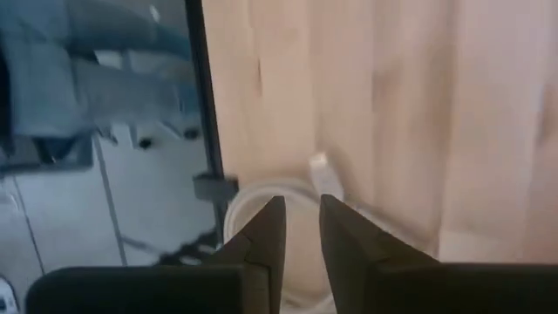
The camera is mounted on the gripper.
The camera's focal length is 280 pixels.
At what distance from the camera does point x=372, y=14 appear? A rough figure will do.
19 centimeters.
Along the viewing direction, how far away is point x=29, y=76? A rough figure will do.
56 centimeters.
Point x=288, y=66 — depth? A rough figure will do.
23 centimeters.
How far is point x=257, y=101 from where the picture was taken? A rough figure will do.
25 centimeters.
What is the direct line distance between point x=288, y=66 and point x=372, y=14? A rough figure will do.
7 centimeters.
